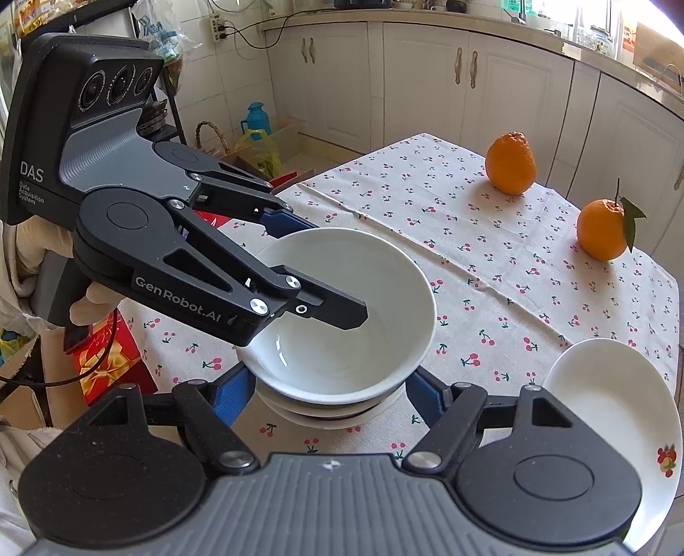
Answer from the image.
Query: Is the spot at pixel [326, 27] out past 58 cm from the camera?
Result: Yes
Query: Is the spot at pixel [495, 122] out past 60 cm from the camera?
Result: Yes
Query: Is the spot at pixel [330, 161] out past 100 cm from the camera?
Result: Yes
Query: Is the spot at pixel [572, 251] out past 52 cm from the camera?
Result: No
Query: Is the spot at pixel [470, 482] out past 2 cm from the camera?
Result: Yes
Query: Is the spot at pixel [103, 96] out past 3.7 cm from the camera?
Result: Yes
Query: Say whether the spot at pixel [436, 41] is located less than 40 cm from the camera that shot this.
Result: No
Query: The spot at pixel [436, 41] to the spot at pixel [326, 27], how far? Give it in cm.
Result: 57.6 cm
